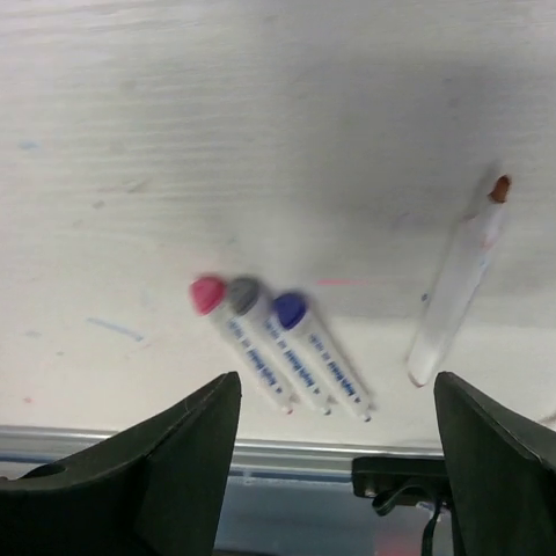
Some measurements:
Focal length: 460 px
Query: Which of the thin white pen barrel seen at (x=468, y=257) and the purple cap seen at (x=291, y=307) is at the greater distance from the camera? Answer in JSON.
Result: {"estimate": "purple cap"}
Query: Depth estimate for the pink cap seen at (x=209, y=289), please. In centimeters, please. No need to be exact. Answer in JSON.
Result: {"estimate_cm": 17}
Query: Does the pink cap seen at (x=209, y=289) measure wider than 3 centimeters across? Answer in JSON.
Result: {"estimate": false}
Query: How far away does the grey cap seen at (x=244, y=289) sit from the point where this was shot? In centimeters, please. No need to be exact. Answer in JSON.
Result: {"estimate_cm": 17}
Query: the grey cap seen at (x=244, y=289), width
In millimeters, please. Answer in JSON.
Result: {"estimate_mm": 14}
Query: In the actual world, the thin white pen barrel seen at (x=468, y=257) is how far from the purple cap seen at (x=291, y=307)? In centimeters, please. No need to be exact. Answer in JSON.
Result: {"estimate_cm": 7}
